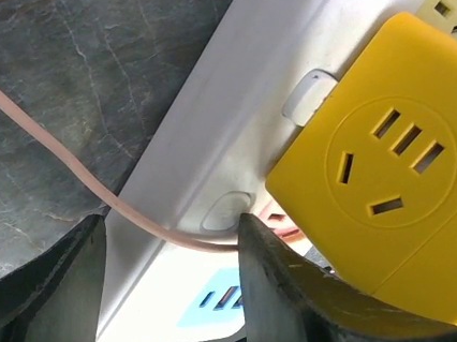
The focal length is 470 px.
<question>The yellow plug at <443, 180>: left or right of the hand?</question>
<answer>right</answer>
